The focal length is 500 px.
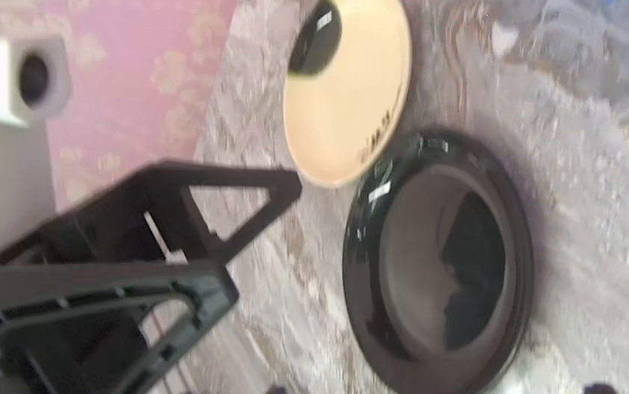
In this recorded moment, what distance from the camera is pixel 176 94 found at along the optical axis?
0.674m

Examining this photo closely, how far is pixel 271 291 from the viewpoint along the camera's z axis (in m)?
0.470

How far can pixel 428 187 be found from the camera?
0.306 m

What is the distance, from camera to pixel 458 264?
290mm

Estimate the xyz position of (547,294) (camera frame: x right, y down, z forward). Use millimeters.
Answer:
(121, 48, 248)

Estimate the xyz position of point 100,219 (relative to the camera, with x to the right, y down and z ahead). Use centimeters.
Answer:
(-9.1, 0.7, 25.5)

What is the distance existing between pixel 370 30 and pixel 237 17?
0.250 m

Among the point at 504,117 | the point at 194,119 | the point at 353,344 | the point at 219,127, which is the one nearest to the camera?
the point at 504,117

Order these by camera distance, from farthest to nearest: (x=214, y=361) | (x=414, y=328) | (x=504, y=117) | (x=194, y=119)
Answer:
(x=194, y=119) → (x=214, y=361) → (x=414, y=328) → (x=504, y=117)

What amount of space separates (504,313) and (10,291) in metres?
0.207

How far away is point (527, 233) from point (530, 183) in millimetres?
31

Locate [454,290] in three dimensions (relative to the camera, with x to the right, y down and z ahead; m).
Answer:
(0.084, 0.051, 0.293)

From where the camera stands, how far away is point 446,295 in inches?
11.72

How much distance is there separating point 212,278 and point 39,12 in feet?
1.660

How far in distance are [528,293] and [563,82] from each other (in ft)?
0.347

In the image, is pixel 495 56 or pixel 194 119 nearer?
pixel 495 56

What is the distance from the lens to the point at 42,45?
0.738 ft

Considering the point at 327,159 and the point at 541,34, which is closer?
the point at 541,34

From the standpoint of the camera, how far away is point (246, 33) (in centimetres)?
55.3

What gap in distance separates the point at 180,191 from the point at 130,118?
0.409 meters

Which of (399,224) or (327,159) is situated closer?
(399,224)

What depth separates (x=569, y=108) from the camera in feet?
0.789

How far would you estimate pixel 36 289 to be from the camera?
0.182 metres
